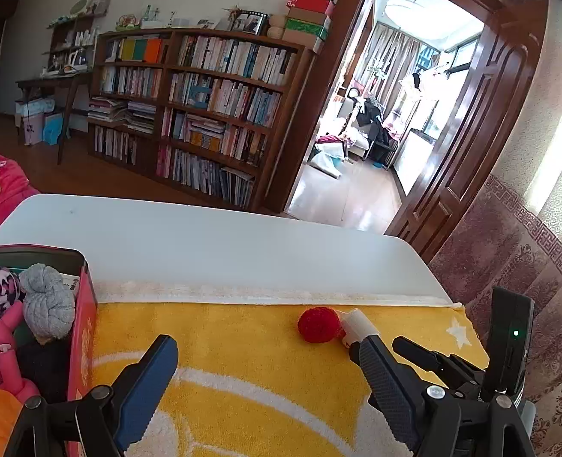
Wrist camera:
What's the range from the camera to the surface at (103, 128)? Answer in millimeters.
1691
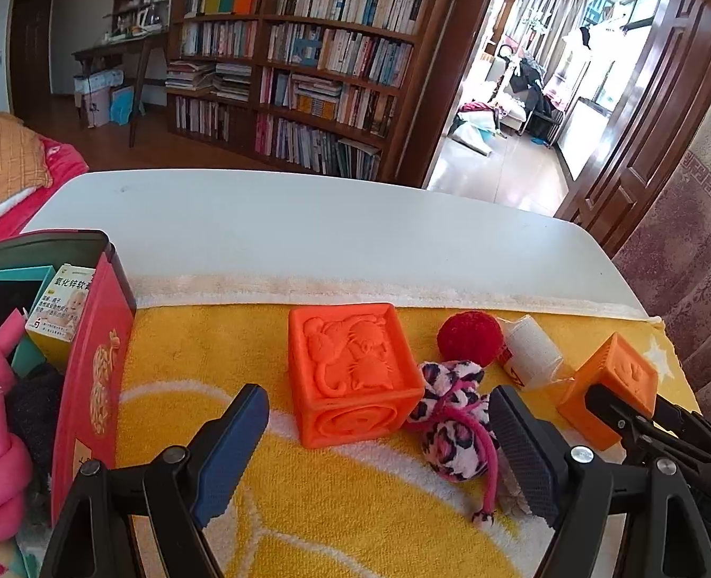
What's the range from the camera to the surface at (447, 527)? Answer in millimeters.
132
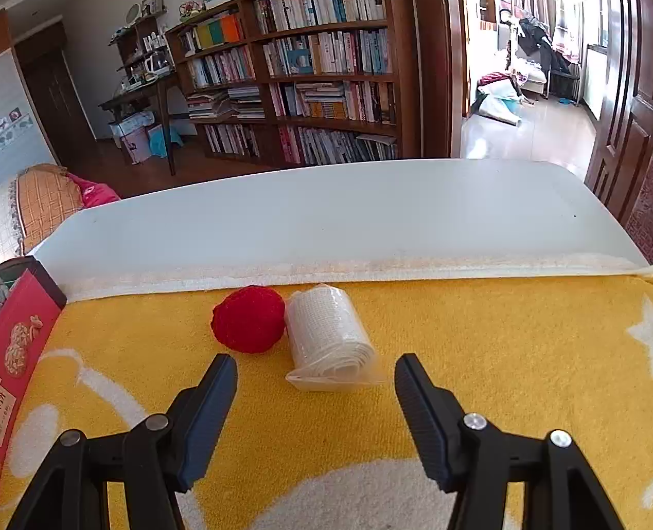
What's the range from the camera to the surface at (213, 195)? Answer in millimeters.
347
